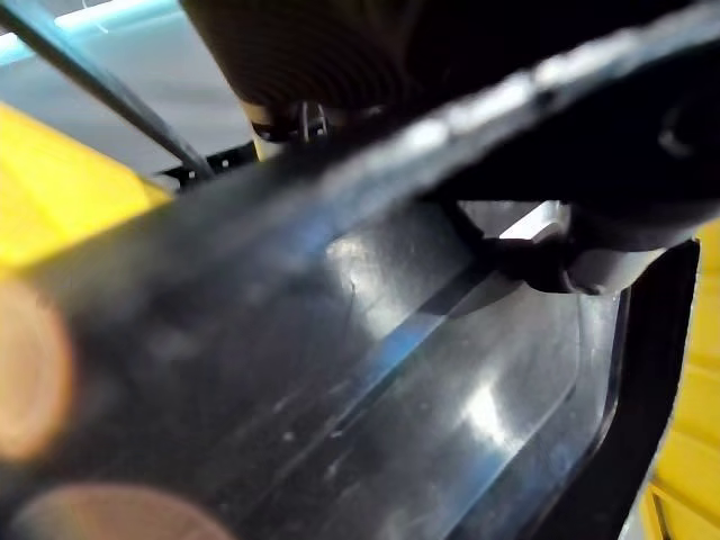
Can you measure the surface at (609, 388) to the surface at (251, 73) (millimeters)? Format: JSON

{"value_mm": 209}

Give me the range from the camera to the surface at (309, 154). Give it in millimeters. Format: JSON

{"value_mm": 68}

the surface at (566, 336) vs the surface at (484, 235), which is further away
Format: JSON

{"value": "surface at (566, 336)"}

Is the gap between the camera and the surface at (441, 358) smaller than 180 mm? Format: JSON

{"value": true}

